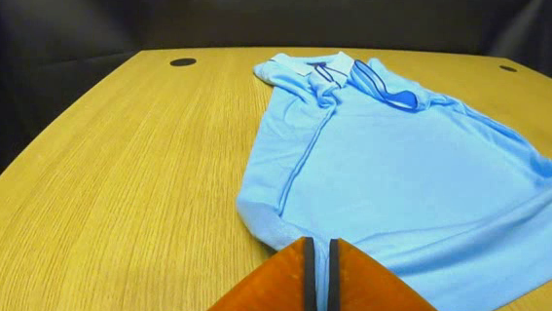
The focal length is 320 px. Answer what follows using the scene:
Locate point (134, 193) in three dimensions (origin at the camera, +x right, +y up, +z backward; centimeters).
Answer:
(-12.3, -4.0, -24.9)

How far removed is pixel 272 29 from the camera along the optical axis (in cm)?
67.1

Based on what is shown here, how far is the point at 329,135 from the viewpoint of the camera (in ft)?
1.114

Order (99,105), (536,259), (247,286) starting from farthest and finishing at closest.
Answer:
(99,105)
(536,259)
(247,286)

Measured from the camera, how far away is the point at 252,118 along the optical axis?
376mm

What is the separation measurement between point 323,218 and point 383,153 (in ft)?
0.384

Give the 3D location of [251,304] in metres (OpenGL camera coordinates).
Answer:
(-0.011, -0.061, -0.100)

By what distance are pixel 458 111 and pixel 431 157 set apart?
0.130 meters

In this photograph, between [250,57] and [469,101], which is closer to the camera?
[469,101]

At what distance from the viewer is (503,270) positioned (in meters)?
0.157

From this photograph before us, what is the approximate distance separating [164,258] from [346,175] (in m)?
0.173

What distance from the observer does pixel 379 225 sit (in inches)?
8.63

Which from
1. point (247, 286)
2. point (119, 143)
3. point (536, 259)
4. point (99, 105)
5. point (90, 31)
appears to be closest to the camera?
point (247, 286)

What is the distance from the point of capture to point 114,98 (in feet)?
1.413

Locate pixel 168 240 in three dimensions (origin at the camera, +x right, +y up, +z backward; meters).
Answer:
(-0.078, -0.070, -0.208)

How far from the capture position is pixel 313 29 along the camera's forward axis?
67.4cm

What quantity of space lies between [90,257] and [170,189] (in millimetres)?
100

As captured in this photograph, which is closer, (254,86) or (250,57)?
(254,86)

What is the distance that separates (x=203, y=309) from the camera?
0.525ft

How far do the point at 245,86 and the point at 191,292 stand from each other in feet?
1.207

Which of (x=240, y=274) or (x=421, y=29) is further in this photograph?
(x=421, y=29)

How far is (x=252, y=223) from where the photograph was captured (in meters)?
0.210
